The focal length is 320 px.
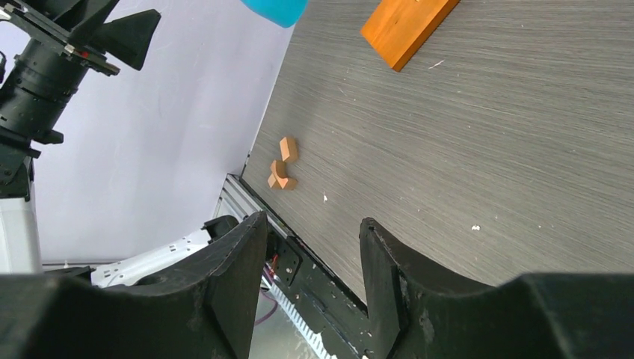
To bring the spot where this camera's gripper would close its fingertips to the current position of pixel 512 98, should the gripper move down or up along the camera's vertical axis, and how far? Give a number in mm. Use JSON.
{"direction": "up", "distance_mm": 116}

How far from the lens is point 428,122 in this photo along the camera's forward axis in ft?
1.54

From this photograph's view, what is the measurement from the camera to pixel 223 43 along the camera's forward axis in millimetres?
769

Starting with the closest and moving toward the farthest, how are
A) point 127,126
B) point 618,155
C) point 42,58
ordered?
1. point 618,155
2. point 42,58
3. point 127,126

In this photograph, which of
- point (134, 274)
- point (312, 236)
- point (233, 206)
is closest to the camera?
point (134, 274)

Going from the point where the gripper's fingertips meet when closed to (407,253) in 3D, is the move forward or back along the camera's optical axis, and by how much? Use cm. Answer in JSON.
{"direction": "back", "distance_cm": 5.6}

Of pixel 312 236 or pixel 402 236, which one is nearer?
pixel 402 236

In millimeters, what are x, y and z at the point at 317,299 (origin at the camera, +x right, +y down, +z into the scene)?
(-3, 215, 583)

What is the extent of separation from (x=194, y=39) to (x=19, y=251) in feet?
1.74

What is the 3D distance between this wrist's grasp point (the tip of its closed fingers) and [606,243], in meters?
0.32

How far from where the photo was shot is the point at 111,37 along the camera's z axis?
1.311 feet

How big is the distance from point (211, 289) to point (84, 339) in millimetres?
32

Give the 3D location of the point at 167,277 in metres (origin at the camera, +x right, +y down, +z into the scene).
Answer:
(-0.034, 0.021, 0.071)

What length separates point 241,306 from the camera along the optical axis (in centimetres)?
9.4

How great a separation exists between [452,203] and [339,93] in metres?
0.31

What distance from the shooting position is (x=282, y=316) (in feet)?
2.14

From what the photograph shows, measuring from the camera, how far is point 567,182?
33.5 cm

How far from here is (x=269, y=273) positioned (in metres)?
0.69

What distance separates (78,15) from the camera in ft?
1.10

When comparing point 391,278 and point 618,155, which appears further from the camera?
point 618,155

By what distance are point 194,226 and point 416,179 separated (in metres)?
0.69

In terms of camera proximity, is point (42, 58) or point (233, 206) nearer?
point (42, 58)

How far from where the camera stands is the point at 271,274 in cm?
68.8

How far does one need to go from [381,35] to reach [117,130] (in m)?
0.60

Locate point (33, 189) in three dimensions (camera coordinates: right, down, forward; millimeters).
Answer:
(-366, 11, 410)

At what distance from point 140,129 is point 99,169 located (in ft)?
0.42

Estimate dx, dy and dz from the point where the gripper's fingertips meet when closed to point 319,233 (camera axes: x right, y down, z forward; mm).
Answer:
(5, 83, 458)
